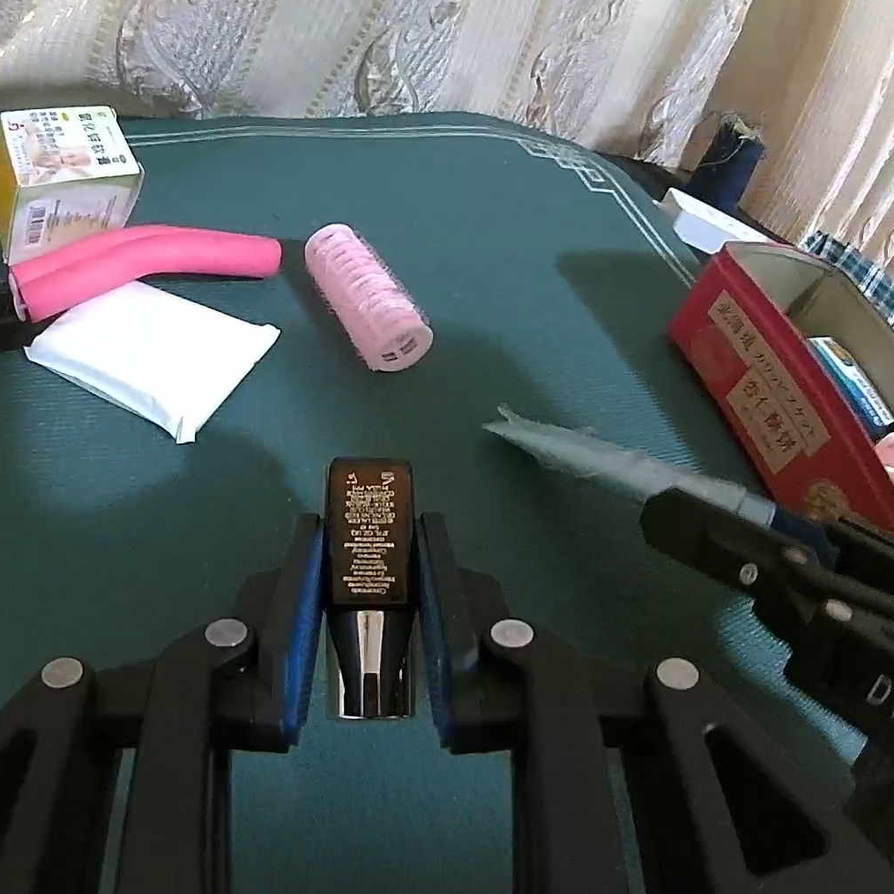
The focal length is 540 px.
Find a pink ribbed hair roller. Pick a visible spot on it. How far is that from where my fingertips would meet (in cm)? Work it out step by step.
Where the fingertips would meet: pixel (368, 528), depth ≈ 13.1 cm
Pink ribbed hair roller: pixel (367, 309), depth ≈ 20.6 cm
Forward = object depth − fingertip depth = 20.6 − 13.1 = 7.5 cm
Right of the fingertips ≈ 0.0 cm
Down from the fingertips ≈ -6.4 cm
Distance = √(forward² + right² + down²) = √(7.5² + 0.0² + (-6.4)²) = 9.9 cm
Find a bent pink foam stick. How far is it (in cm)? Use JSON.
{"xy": [150, 251], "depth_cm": 19.5}
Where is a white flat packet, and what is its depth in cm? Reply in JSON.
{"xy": [152, 353], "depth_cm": 17.7}
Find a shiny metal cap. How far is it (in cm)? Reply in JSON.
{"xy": [375, 666], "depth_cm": 9.9}
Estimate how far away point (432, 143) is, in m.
0.371
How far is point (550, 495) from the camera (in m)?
0.187
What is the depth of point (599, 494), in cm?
19.1
